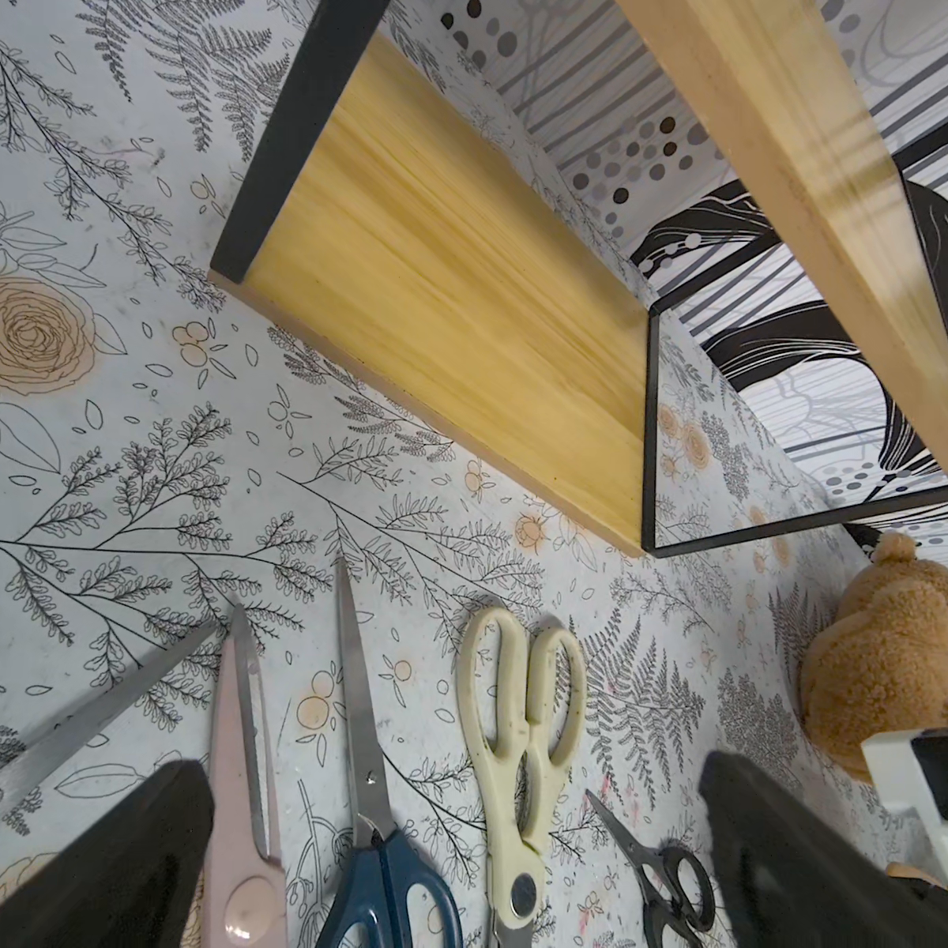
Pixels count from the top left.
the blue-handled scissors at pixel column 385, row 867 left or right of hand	Left.
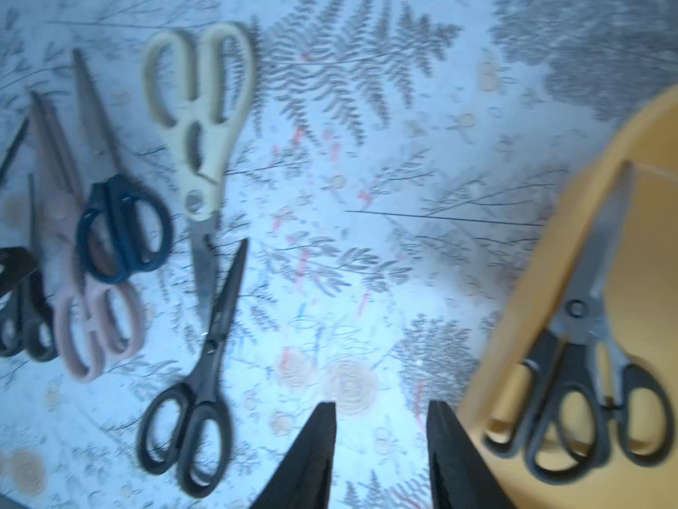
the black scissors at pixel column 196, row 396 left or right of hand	Left.
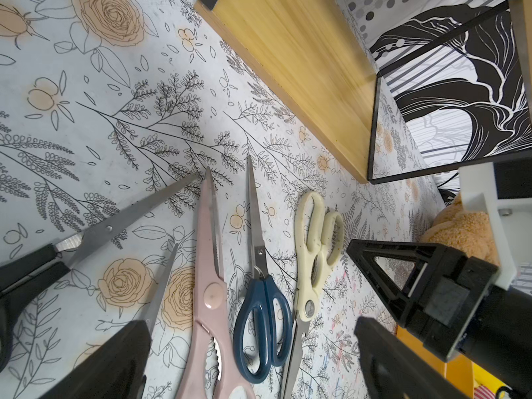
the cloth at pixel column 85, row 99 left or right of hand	Left.
